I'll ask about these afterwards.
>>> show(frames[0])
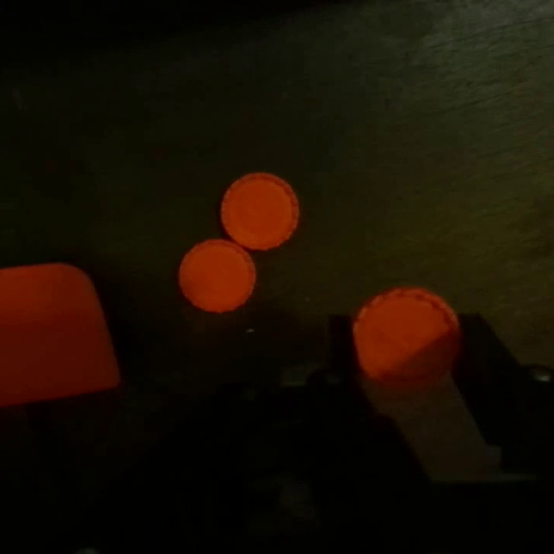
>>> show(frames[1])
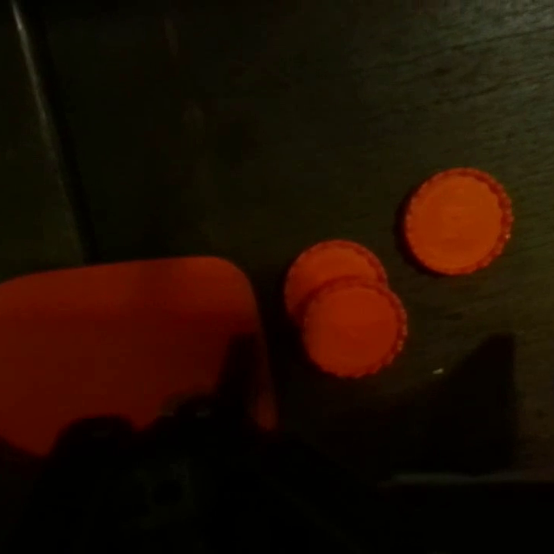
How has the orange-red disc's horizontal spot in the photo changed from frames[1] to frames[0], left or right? Left
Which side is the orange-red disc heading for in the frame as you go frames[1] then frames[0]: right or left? Left
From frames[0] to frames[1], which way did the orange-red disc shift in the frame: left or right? Right
